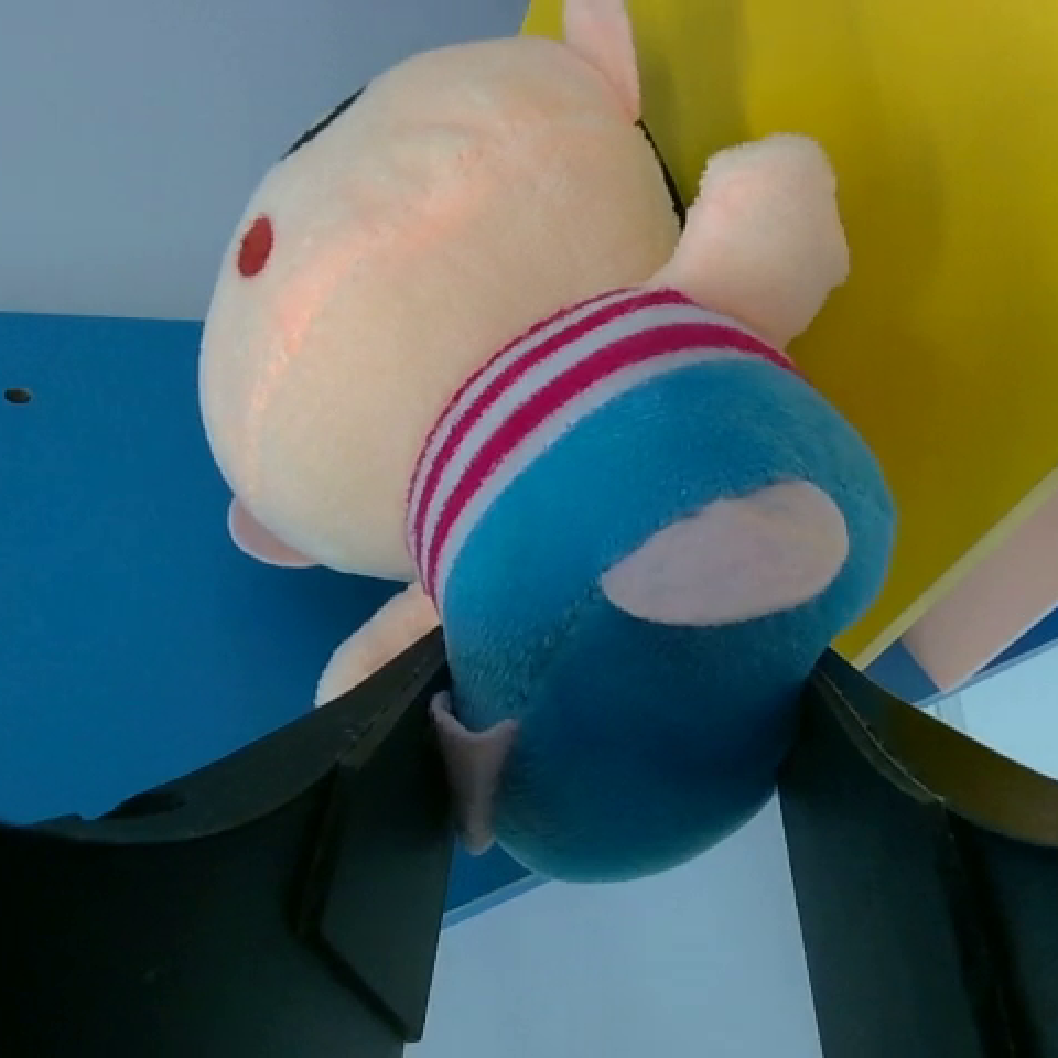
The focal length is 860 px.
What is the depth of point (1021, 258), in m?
0.150
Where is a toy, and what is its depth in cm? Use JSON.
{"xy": [525, 397], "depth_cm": 10.7}
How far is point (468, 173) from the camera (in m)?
0.138
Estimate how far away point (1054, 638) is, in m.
0.384
